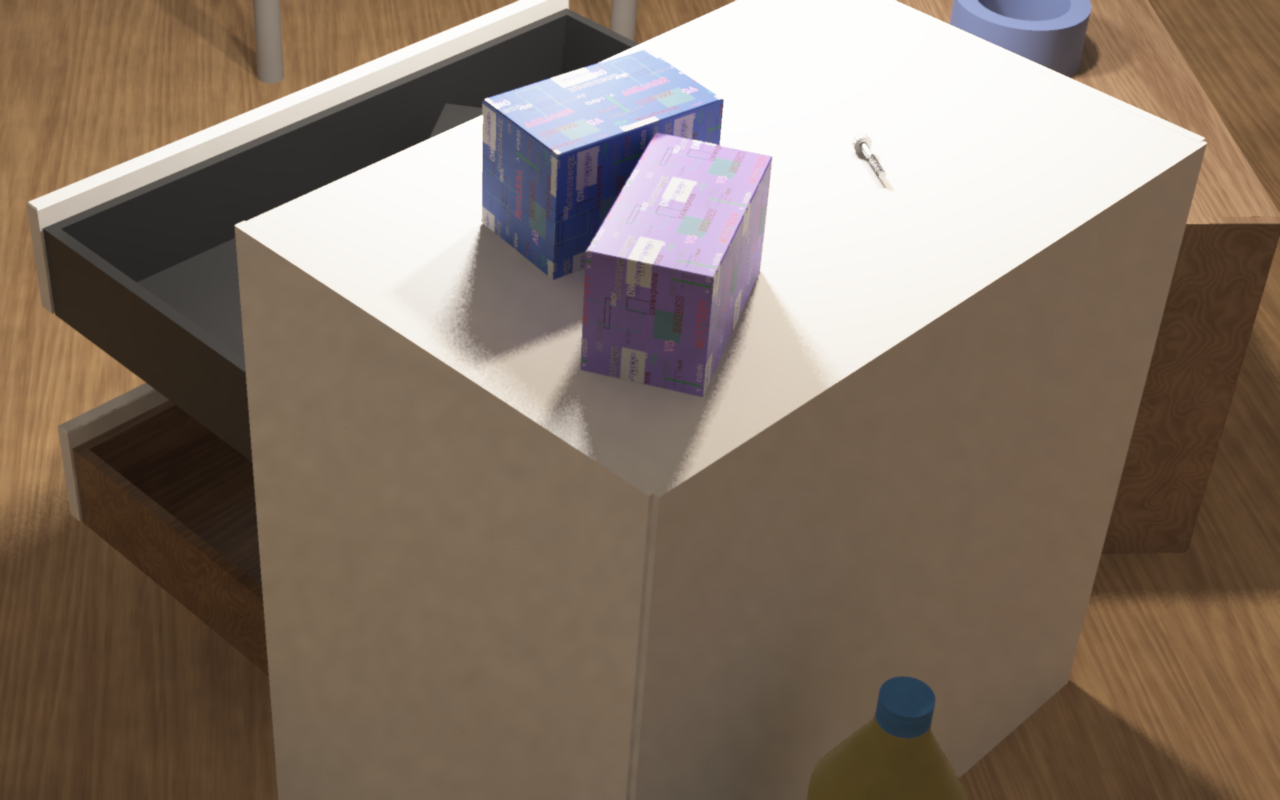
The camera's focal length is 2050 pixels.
[request] How long would a straight line from the box at x=581, y=150 to pixel x=502, y=685 be (feet)?
[reply] 1ft
[request] Range to pixel x=332, y=270?
a) 4ft
b) 6ft
[reply] a) 4ft
[request] Distance of the bolt at x=864, y=148 from camera < 6ft?
a) Yes
b) No
[reply] a) Yes
[request] How far is the box at x=581, y=150 from where the picture was taken?
a) 3ft
b) 6ft
c) 12ft
[reply] a) 3ft
[request] From this vantage point, how far off is pixel x=136, y=461?
a) 5ft
b) 10ft
[reply] a) 5ft
[request] How far is pixel x=72, y=525 from where the picture was taken?
a) 5ft
b) 3ft
[reply] a) 5ft
[request] Taking pixel x=502, y=685 as the closer one, how much farther is pixel x=246, y=709 (feet)?
[reply] 1ft
[request] Pixel x=1258, y=713 — depth?
a) 17ft
b) 5ft
c) 32ft
d) 9ft
[reply] b) 5ft
